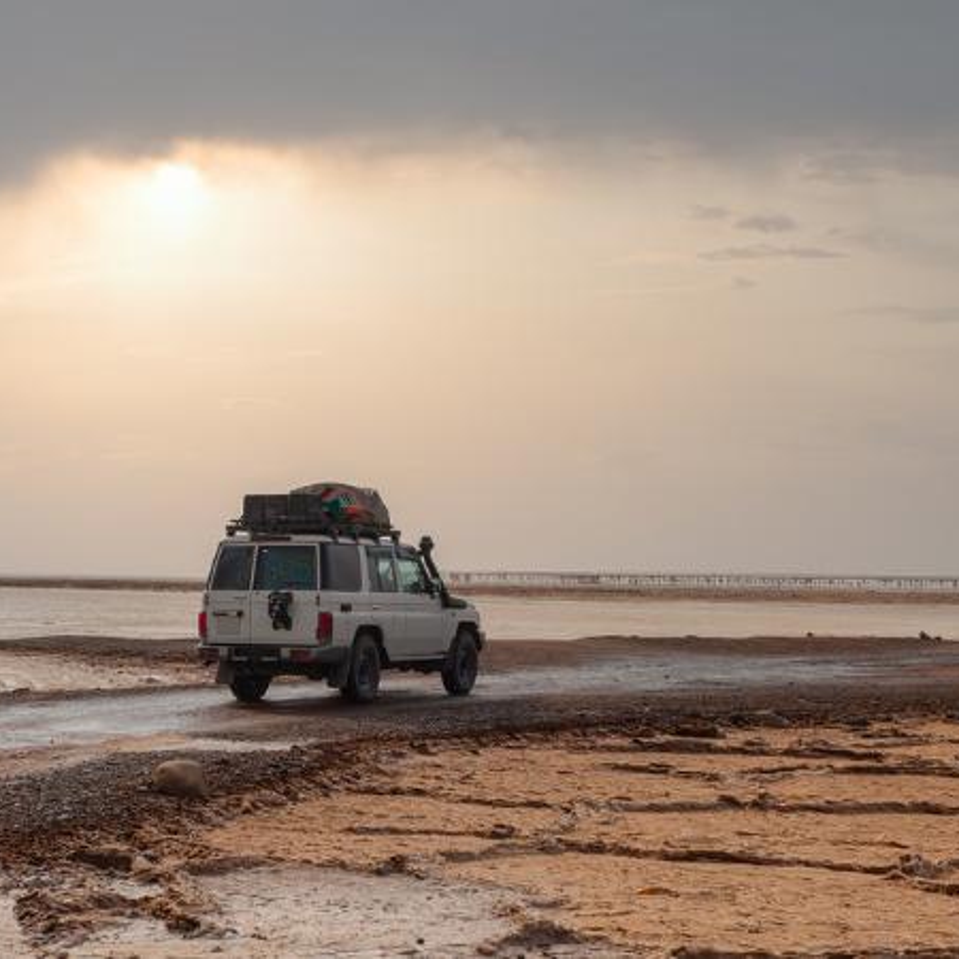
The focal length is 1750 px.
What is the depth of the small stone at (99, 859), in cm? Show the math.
Edges: (72, 855), (134, 860)
Real span ≈ 40.1 cm
Span in pixels = √((134 − 72)² + (860 − 855)²) = 62 px
Depth = focal length × real span ÷ span in pixels = 1750 × 40.1 ÷ 62 = 1131.9 cm
